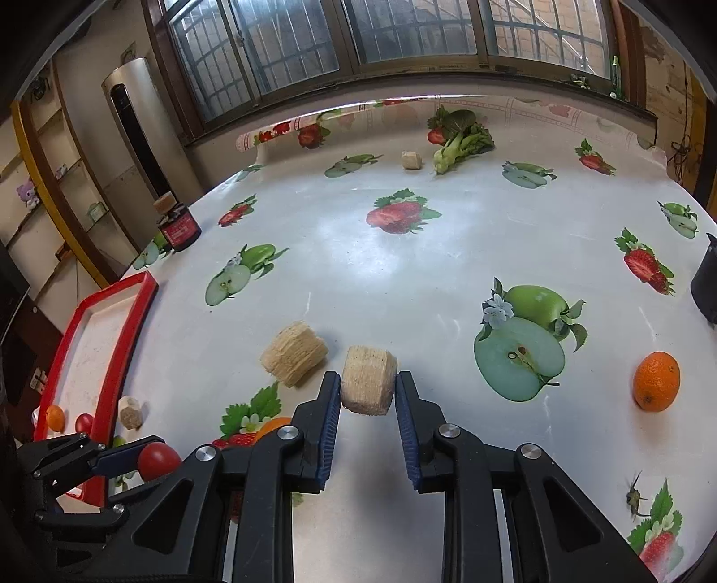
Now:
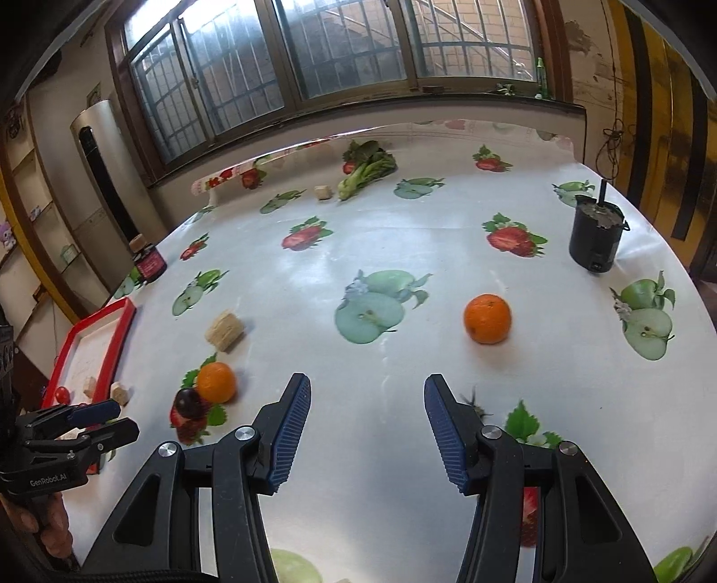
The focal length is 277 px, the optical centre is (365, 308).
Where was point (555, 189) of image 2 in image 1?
[661, 208]
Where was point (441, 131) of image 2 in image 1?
[543, 114]
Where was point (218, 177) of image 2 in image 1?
[271, 131]
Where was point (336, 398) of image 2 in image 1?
hidden
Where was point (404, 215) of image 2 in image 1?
[527, 207]
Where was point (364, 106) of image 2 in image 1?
[429, 77]
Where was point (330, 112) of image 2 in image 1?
[392, 79]
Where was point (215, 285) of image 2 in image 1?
[269, 267]
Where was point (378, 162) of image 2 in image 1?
[476, 135]
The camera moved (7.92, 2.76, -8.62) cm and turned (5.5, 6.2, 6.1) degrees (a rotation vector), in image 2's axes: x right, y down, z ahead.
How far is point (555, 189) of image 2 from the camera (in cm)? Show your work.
Same point in image 1: (661, 208)
Lens distortion: too large to triangulate
Depth ≈ 34.0 cm
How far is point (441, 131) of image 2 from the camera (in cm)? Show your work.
Same point in image 1: (543, 114)
Lens distortion: too large to triangulate
Depth ≈ 44.6 cm
